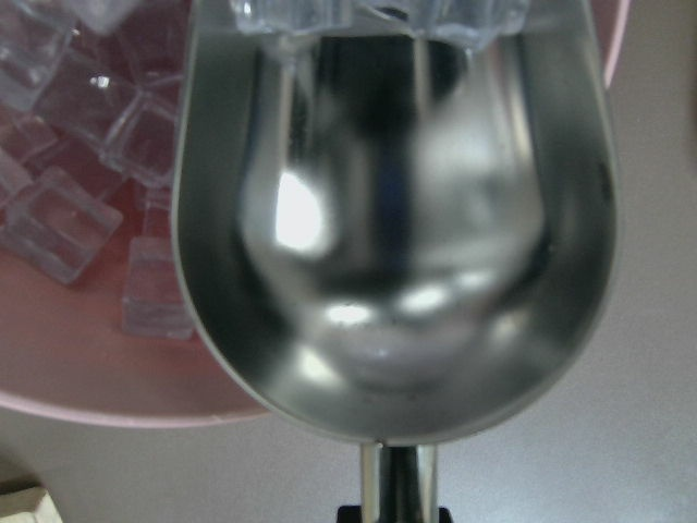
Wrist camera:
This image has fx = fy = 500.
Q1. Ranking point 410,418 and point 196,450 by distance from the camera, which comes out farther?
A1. point 196,450

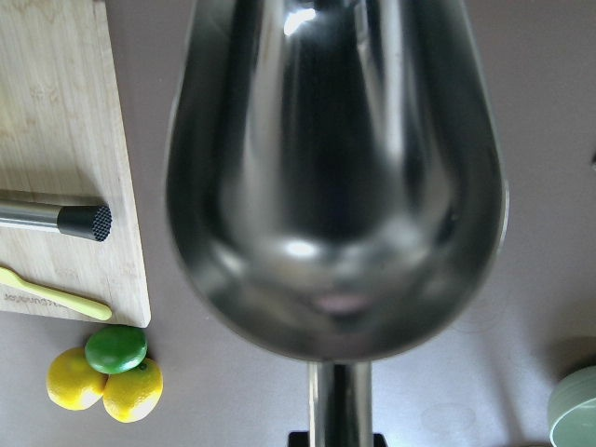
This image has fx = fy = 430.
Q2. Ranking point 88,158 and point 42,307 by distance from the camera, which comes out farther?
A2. point 42,307

